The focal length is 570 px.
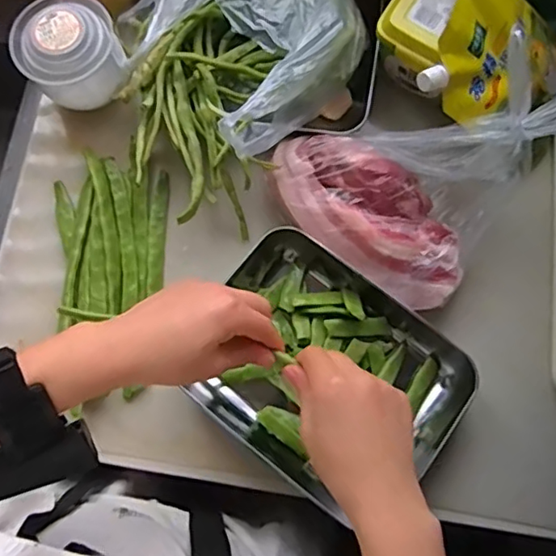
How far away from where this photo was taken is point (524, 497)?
1.936 feet

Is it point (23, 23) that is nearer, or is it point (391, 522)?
point (391, 522)

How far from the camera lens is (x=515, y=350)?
0.621 m

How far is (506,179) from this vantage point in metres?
0.565

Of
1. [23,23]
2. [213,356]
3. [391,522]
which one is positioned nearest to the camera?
[391,522]

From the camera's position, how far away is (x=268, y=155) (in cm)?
61.2

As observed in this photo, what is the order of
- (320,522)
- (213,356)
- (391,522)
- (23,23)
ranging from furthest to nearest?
(320,522) > (23,23) > (213,356) > (391,522)

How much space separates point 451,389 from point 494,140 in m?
0.250

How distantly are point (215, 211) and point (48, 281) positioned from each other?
0.204m

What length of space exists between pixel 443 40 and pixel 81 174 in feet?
1.389

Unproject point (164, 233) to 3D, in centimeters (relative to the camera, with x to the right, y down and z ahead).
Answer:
(-12.6, -5.0, 62.9)

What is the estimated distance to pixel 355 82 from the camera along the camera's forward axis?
2.122 feet

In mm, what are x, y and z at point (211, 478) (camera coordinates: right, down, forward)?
(-69, 204, 602)

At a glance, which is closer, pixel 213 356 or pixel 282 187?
pixel 213 356

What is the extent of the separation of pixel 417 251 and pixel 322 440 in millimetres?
256

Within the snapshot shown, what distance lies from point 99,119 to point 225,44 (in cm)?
17.7

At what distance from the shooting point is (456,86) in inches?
21.47

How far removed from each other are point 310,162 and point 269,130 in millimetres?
54

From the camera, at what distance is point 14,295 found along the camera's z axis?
62.9cm

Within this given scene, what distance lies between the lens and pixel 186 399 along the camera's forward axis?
23.69 inches

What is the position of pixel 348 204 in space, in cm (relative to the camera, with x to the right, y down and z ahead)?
(7.2, -7.5, 57.6)

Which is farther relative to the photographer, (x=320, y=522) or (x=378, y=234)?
(x=320, y=522)

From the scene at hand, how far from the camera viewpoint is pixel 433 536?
0.360 meters
